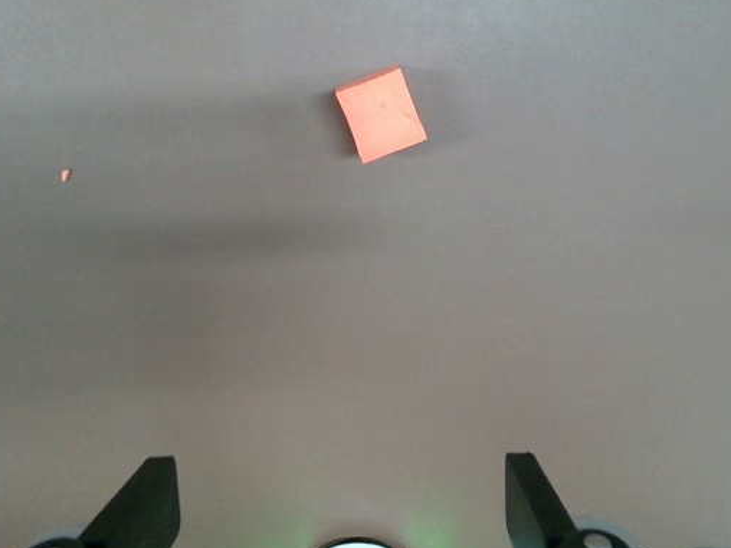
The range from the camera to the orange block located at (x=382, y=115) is 464 mm.
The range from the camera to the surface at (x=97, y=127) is 520 mm.
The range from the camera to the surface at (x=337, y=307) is 591 mm.
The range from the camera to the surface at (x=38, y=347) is 607 mm.
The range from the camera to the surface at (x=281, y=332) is 601 mm.
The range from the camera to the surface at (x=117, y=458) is 662 mm.
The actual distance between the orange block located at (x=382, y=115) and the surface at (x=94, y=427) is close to 483 mm.
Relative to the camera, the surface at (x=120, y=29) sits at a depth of 488 mm.
